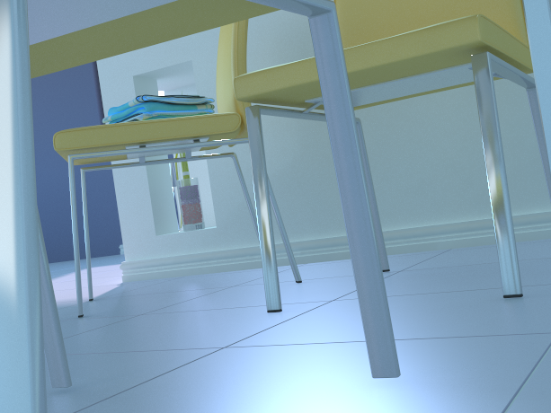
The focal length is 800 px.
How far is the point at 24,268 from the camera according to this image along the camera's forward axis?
305mm

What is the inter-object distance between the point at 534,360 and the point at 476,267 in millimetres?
810

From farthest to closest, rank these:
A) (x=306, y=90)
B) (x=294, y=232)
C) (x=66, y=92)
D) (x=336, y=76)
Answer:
1. (x=66, y=92)
2. (x=294, y=232)
3. (x=306, y=90)
4. (x=336, y=76)

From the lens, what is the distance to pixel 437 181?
6.59 ft

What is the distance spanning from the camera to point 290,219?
219cm

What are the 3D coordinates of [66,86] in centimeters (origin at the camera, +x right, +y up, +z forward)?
(-142, 82, 531)

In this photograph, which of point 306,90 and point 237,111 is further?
point 237,111

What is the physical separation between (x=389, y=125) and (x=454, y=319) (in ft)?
3.70

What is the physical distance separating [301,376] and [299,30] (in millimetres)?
1511

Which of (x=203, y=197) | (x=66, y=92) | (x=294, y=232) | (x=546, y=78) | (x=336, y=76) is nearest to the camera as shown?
(x=546, y=78)

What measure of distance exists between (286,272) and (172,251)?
520 mm

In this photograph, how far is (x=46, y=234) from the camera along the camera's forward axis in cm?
547

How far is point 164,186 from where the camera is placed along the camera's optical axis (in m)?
2.47

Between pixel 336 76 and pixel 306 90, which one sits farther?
pixel 306 90

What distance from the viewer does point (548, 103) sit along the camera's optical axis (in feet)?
1.73

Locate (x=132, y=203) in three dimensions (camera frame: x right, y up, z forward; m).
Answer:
(-0.44, 0.01, 2.42)

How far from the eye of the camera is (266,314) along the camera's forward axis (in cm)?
125

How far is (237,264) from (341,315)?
1.14 m

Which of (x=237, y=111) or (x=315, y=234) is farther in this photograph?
(x=315, y=234)

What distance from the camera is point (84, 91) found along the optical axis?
17.2ft

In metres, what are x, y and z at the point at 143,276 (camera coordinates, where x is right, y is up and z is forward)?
(-0.40, -0.21, 2.41)

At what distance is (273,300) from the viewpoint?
4.09 feet

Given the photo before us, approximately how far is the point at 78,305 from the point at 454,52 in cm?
88
